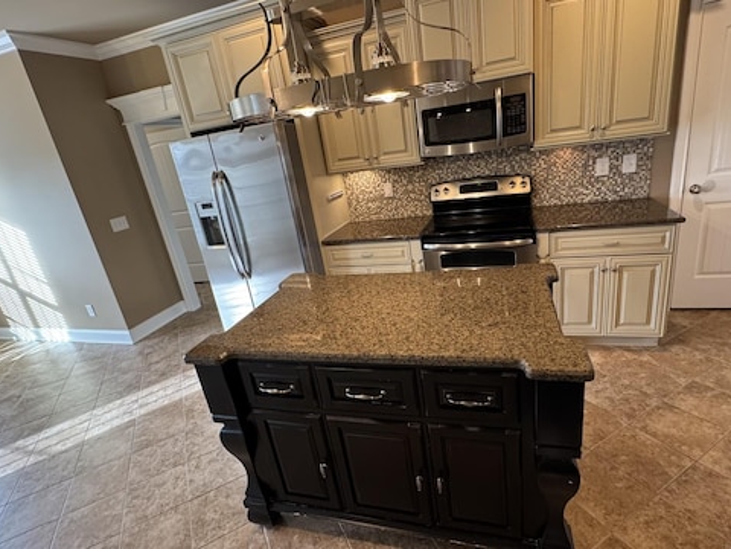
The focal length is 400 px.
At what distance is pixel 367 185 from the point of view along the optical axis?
342cm

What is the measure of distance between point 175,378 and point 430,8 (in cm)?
320

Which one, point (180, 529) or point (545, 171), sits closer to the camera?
point (180, 529)

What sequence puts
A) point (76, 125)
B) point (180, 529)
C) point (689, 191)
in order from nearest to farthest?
1. point (180, 529)
2. point (689, 191)
3. point (76, 125)

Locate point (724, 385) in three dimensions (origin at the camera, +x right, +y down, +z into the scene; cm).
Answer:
(206, 63, 223)

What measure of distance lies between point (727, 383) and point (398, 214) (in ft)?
7.97

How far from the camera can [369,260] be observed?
119 inches

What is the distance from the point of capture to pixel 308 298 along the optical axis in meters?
1.81

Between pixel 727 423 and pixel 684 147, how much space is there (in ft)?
6.05

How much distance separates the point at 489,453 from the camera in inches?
50.9

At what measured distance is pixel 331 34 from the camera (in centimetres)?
271

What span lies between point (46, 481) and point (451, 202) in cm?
312

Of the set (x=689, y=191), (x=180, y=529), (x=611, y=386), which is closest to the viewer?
(x=180, y=529)

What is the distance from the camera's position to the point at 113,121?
3886 mm

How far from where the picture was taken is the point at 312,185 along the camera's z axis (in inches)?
118

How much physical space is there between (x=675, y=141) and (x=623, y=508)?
8.05 ft

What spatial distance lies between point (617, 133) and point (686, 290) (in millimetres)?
1441

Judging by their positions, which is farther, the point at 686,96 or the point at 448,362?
the point at 686,96

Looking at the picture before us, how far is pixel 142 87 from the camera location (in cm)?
368

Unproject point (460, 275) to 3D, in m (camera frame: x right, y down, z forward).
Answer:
(0.43, 0.00, 1.81)

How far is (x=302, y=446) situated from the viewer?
1.55 metres

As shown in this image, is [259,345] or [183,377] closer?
[259,345]

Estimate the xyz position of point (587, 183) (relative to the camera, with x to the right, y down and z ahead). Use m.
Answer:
(1.64, -0.67, 2.91)
